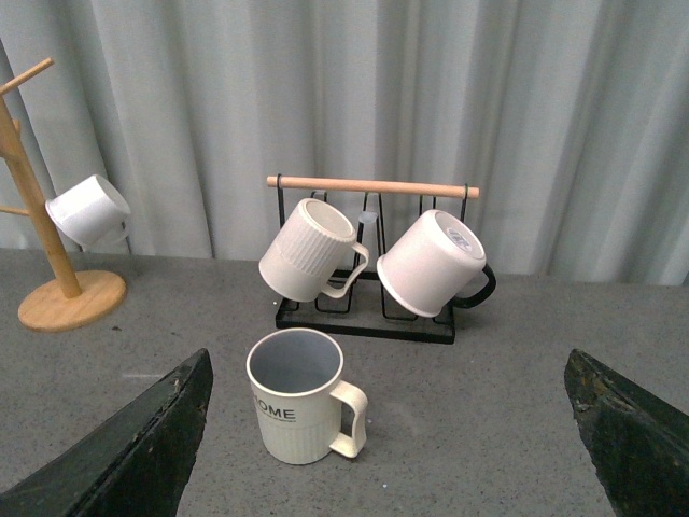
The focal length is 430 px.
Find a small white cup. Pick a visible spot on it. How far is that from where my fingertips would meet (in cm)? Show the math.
Where the fingertips would meet: at (378, 360), depth: about 10.0 cm
Small white cup: at (92, 209), depth: about 51.7 cm
Ahead = object depth - fingertip depth = 51.7 - 10.0 = 41.7 cm
Right of the fingertips: about -31.6 cm
Down from the fingertips: about -8.9 cm
Total distance = sqrt(ahead^2 + right^2 + down^2) = sqrt(41.7^2 + (-31.6)^2 + (-8.9)^2) = 53.1 cm
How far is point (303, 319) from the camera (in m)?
0.56
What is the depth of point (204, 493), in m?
0.36
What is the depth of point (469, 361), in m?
0.50
